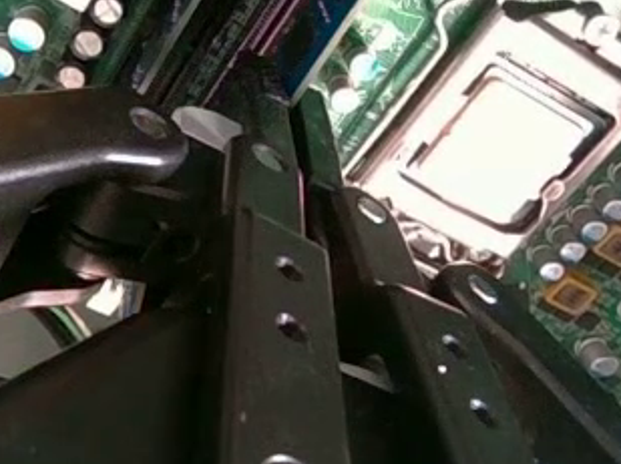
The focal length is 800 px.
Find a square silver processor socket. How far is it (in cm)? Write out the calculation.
Pixel: (497, 139)
Endpoints: (421, 221), (586, 43)
Size in the image = √((586 − 421)² + (221 − 43)²) = 243 px
Real size ≈ 5.5 cm
Distance from the camera = focal length × real size ÷ size in the image = 800 × 5.5 ÷ 243 = 18.1 cm
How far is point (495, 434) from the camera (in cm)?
8.3
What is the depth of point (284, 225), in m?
0.11
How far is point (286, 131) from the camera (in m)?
0.14
